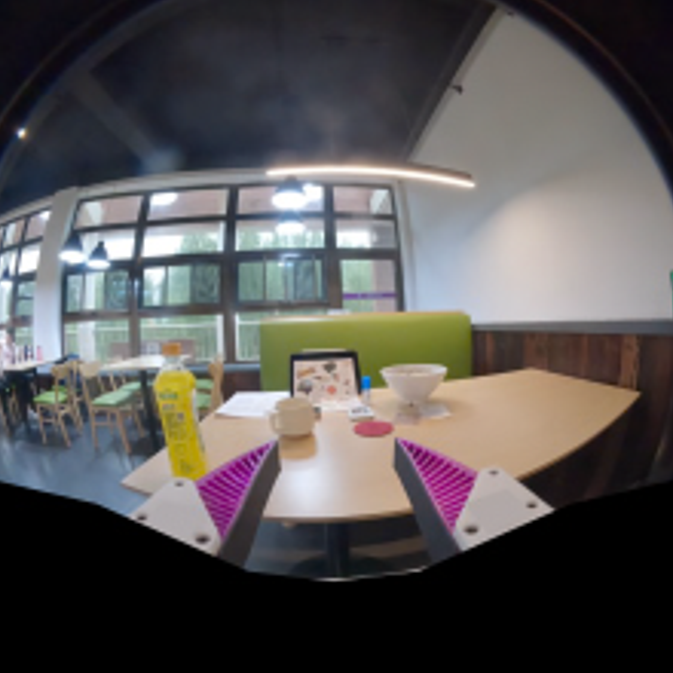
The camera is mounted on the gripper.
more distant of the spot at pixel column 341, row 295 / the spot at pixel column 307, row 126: spot at pixel column 341, row 295
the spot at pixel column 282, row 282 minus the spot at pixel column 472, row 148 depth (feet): 6
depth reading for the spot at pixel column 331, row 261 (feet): 11
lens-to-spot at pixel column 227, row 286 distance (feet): 10
